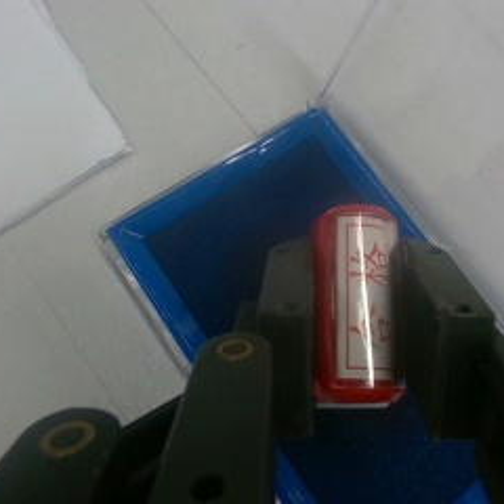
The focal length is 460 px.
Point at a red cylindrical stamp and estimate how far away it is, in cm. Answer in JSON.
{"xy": [355, 229], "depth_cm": 9.3}
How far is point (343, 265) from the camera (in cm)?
9.2
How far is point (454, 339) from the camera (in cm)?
7.2
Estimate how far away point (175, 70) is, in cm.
17.6
